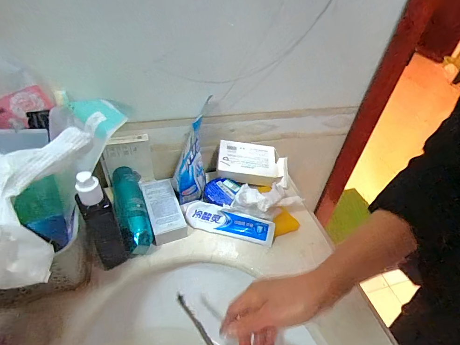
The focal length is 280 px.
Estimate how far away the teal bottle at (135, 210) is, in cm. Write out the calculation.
Opposite edges: (120, 166), (141, 254)
Real span ~ 14.8 cm
Span in the image = sqrt((141 - 120)**2 + (254 - 166)**2) = 90 px
Depth = focal length * real span / span in the image = 280 * 14.8 / 90 = 46.0 cm
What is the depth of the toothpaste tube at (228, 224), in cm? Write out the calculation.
Opposite edges: (183, 211), (274, 233)
Real span ~ 15.6 cm
Span in the image = sqrt((274 - 183)**2 + (233 - 211)**2) = 94 px
Depth = focal length * real span / span in the image = 280 * 15.6 / 94 = 46.5 cm
